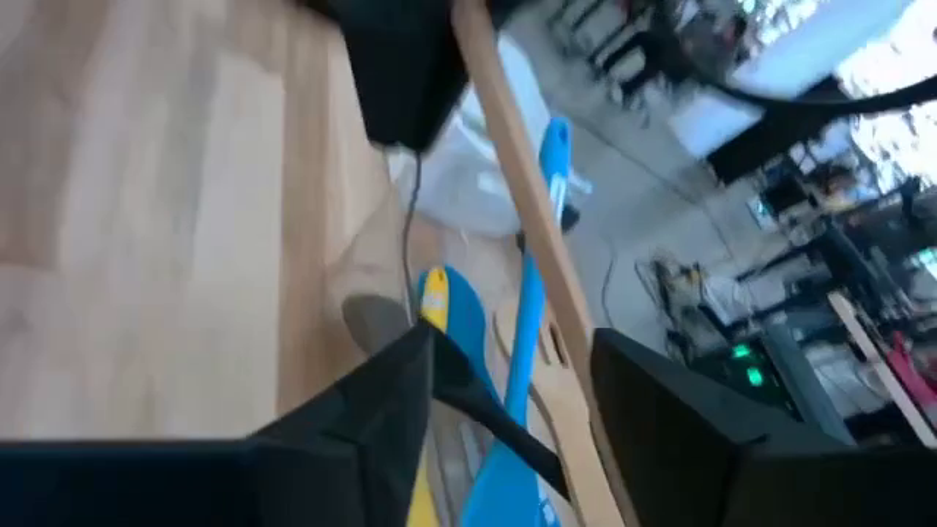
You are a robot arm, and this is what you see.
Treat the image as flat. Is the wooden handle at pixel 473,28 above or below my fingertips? above
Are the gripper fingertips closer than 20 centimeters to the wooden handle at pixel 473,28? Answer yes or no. yes
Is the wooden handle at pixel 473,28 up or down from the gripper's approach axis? up
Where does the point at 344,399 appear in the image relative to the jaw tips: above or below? below
